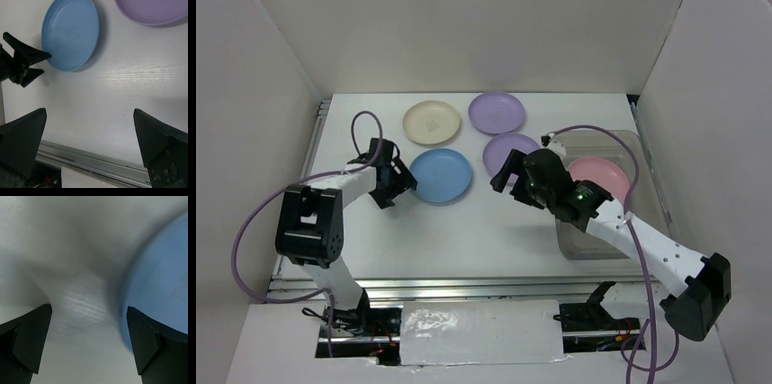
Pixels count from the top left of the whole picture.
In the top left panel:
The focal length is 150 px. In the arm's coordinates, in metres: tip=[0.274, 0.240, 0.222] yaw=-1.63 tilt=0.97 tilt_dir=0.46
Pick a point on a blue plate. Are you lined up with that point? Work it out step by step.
Blue plate: pixel (70, 33)
Going straight down, the gripper lands at: (151, 96)
Error right in the image ≈ -0.214 m
Error up in the image ≈ 0.163 m
Image right, in the arm's axes = (cos(yaw), sin(yaw)) = (cos(-1.63), sin(-1.63)) = (-0.059, -0.998)
Image up, in the arm's axes = (-sin(yaw), cos(yaw)) = (0.998, -0.059)
Move = error right · image right + error up · image up = -0.214 · (-0.059, -0.998) + 0.163 · (0.998, -0.059) = (0.175, 0.204) m
Target = tip + move = (0.274, 0.240) + (0.175, 0.204) = (0.449, 0.444) m
Distance to move = √(0.175² + 0.204²) = 0.269 m
Lined up (within 0.02 m)? 0.269 ≥ 0.02, so no
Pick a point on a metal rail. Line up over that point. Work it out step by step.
Metal rail: pixel (103, 160)
Going straight down, the gripper lands at: (151, 96)
Error right in the image ≈ -0.117 m
Error up in the image ≈ -0.173 m
Image right, in the arm's axes = (cos(yaw), sin(yaw)) = (cos(-1.63), sin(-1.63)) = (-0.059, -0.998)
Image up, in the arm's axes = (-sin(yaw), cos(yaw)) = (0.998, -0.059)
Move = error right · image right + error up · image up = -0.117 · (-0.059, -0.998) + (-0.173) · (0.998, -0.059) = (-0.166, 0.127) m
Target = tip + move = (0.274, 0.240) + (-0.166, 0.127) = (0.108, 0.367) m
Distance to move = √((-0.166)² + 0.127²) = 0.209 m
Lined up already (within 0.02 m)? 0.209 ≥ 0.02, so no
